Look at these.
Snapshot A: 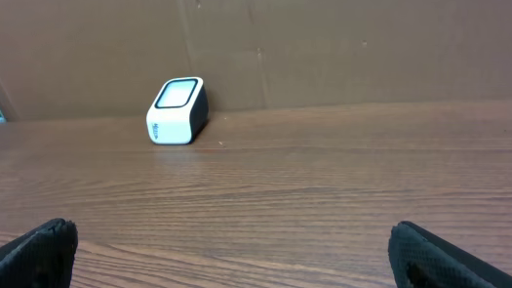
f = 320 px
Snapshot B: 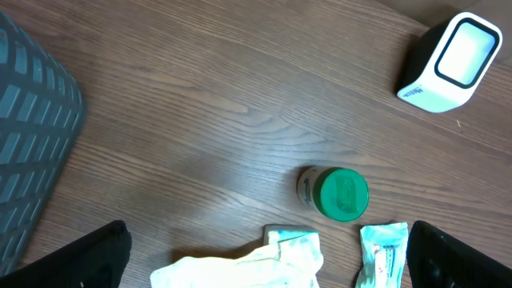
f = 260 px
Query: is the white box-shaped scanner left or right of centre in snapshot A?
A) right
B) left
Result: B
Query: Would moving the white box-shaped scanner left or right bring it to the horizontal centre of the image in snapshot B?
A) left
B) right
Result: A
